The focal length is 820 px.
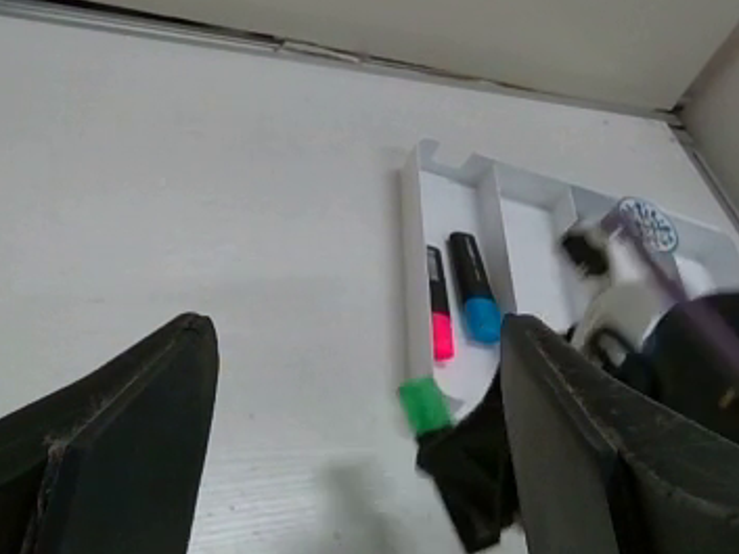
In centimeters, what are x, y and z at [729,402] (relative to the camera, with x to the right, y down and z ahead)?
(12.6, 4.4, 28.4)

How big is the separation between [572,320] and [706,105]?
508mm

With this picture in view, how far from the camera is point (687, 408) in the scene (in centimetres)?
29.3

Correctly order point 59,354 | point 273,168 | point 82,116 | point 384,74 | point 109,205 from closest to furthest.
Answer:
point 59,354 < point 109,205 < point 82,116 < point 273,168 < point 384,74

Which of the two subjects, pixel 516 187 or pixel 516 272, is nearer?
pixel 516 272

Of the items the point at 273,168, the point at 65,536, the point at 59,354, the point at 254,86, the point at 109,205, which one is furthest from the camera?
the point at 254,86

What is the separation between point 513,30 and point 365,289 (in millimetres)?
399

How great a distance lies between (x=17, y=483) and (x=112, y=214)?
0.517 metres

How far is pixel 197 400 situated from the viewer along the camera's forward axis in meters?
0.137

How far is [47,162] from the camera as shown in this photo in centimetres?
57.2

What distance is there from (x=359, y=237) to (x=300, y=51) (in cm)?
23.6

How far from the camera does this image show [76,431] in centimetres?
9.1

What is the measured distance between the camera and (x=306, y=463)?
514 mm

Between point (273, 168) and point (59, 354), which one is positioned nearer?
point (59, 354)

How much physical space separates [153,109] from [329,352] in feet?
0.805

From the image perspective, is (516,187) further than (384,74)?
No

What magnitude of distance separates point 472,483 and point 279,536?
0.393 feet

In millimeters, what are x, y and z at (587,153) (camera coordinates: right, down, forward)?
(236, -134, 877)

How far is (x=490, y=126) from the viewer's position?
32.74 inches

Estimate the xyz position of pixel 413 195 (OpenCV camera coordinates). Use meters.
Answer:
(0.036, -0.068, 0.674)

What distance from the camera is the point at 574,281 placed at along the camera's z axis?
725 mm

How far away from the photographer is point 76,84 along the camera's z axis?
24.74 inches

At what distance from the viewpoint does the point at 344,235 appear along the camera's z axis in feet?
2.122
